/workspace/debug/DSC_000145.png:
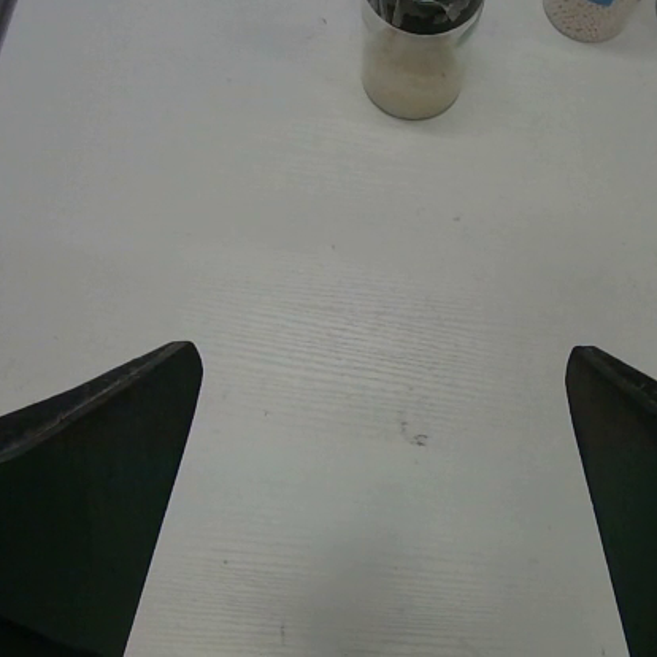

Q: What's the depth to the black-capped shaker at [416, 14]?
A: 28.9 cm
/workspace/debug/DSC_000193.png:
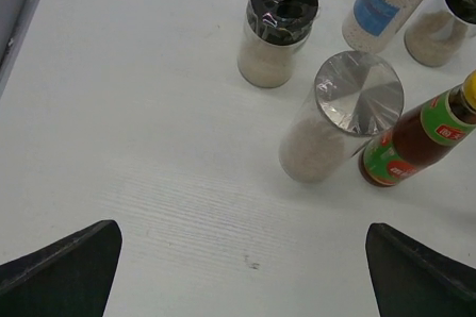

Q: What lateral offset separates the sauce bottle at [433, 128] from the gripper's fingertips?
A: right 14.0 cm
